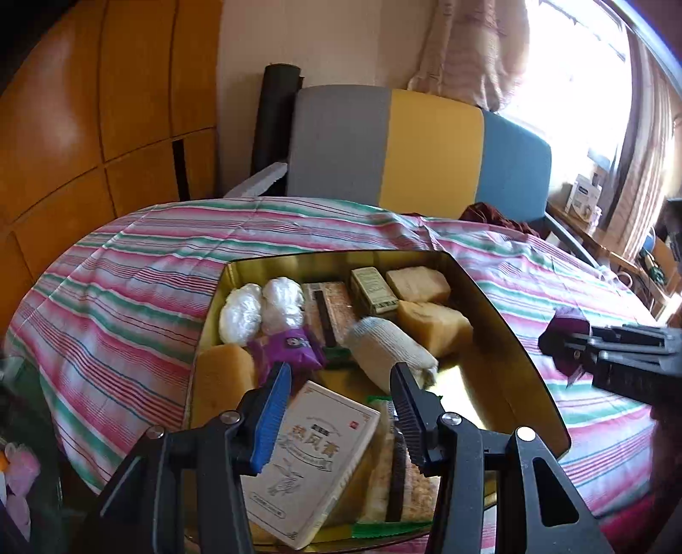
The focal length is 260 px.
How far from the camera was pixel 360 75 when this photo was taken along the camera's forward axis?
87.4cm

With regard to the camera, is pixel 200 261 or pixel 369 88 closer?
pixel 200 261

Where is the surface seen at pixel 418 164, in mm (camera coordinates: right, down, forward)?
(298, -504, 864)

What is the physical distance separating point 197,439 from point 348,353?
0.170 m

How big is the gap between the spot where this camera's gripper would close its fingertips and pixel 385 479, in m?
0.085

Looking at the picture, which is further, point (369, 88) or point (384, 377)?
point (369, 88)

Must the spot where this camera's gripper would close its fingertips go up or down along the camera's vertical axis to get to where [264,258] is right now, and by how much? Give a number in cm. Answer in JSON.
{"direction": "up", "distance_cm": 8.1}

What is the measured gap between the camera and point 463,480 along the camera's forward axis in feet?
0.161

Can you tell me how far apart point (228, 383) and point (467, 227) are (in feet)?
1.886

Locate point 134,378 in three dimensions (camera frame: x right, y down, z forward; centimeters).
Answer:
(-21.3, 8.3, 20.3)

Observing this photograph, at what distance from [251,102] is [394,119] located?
74.6cm

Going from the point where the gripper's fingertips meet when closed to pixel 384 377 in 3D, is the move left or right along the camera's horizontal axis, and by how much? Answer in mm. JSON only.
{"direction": "right", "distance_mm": 35}

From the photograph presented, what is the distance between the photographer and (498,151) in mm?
778

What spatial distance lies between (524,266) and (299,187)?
85.7cm

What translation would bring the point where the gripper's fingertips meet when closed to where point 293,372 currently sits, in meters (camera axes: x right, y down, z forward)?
(-0.038, 0.027, 0.080)

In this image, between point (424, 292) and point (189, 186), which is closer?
point (424, 292)

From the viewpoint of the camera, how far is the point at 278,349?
0.216 meters

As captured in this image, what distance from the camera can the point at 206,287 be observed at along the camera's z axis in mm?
321

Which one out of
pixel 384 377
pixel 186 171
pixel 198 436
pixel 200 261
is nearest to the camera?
pixel 198 436

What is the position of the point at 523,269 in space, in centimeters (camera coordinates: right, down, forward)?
(35.7, -5.5, 41.6)

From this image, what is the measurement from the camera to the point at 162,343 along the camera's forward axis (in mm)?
244

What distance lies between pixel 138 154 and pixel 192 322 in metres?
0.866

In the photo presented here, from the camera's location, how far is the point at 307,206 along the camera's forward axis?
1.644 feet

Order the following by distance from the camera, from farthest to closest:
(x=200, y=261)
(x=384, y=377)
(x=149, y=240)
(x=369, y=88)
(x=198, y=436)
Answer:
(x=369, y=88), (x=149, y=240), (x=200, y=261), (x=384, y=377), (x=198, y=436)

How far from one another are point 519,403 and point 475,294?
13.0 cm

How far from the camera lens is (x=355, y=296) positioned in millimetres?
296

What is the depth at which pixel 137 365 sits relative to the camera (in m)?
0.215
